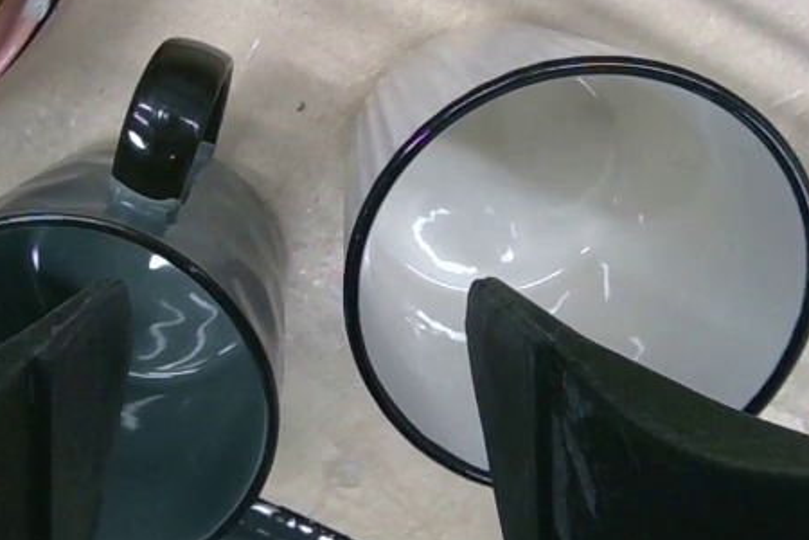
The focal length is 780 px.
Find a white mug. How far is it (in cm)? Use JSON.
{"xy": [592, 240], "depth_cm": 24.3}
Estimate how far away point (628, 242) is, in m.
0.242
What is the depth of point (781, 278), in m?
0.150
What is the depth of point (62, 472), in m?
0.105
